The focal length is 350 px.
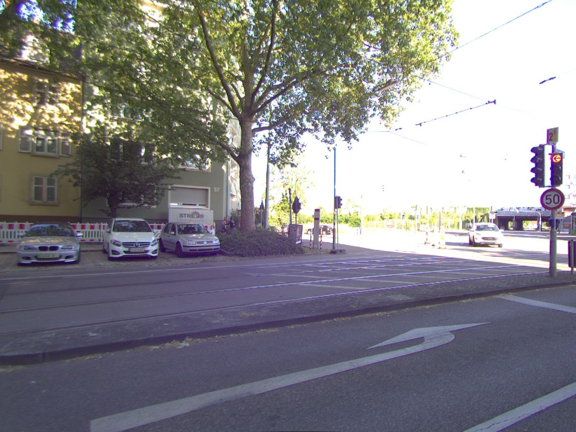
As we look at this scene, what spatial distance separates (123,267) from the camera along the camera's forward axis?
10644 millimetres

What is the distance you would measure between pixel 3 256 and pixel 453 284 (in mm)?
14755

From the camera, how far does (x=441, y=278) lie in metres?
8.71

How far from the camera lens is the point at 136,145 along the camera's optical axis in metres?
22.1

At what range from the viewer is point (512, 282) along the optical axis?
7711 mm

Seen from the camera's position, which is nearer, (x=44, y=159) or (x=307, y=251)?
(x=307, y=251)

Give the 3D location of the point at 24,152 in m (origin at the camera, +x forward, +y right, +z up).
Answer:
(22.67, -16.24, 3.74)

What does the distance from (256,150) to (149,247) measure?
35.8 ft

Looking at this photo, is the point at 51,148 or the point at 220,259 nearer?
the point at 220,259

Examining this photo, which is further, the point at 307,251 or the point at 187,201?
the point at 187,201

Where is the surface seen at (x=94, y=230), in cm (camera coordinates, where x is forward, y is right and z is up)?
(1913, -1016, -72)

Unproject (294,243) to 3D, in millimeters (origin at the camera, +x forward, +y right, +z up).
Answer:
(17268, 332, -1299)

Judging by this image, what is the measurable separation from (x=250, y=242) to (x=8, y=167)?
1687cm

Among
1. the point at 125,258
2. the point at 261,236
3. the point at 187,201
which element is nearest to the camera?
the point at 125,258

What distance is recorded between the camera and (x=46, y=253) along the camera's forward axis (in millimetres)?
11960

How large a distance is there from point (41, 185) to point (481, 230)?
29268mm

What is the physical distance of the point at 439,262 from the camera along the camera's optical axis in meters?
12.4

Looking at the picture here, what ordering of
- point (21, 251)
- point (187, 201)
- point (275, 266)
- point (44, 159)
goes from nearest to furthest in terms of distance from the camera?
point (275, 266) → point (21, 251) → point (44, 159) → point (187, 201)

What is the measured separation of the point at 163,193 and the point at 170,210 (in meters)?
1.58

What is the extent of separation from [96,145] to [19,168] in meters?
5.13

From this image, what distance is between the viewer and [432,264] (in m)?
11.9

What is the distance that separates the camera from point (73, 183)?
24.0m

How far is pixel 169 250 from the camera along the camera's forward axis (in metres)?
16.1
